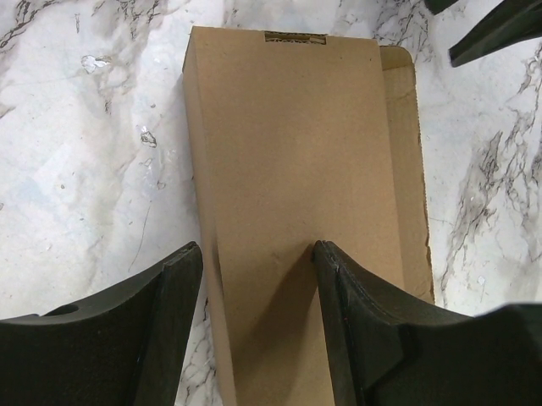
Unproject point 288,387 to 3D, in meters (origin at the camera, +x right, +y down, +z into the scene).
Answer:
(0.006, 0.078, 0.143)

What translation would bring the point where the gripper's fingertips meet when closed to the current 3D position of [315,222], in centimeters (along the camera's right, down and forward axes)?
(2.6, -1.2, 0.1)

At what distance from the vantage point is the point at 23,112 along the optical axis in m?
0.156

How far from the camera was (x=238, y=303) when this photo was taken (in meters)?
0.138

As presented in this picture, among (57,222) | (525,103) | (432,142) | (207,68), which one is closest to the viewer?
(207,68)

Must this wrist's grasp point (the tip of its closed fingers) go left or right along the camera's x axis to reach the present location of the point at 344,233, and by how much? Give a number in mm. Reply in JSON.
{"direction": "right", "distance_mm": 40}

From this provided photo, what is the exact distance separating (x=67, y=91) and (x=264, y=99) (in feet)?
0.332

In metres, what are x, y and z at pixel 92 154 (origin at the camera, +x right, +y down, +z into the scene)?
(-0.092, -0.027, 0.166)

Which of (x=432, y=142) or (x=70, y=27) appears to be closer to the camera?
(x=70, y=27)

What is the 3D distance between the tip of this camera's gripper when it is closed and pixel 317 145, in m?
0.054

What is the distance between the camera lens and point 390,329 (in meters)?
0.058

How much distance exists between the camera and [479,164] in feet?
0.837

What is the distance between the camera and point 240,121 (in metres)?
0.139

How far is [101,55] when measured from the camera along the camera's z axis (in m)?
0.168

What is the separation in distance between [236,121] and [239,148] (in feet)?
0.037

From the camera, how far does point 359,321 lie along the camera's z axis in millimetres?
79

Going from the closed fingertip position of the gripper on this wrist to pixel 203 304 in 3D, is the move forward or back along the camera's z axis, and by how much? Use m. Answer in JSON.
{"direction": "forward", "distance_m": 0.034}

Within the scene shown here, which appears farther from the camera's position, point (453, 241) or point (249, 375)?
point (453, 241)

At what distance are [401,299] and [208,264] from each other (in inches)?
4.10

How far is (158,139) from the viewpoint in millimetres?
177

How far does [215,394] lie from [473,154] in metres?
0.246

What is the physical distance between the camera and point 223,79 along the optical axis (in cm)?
13.6

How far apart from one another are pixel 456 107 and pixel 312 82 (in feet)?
0.513

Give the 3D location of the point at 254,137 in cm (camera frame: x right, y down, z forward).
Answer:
(-0.8, -3.0, 14.1)

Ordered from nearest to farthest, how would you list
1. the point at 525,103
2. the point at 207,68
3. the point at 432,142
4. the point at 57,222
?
the point at 207,68
the point at 57,222
the point at 432,142
the point at 525,103

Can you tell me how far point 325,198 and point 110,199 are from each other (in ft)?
0.356

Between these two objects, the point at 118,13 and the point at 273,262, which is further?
the point at 118,13
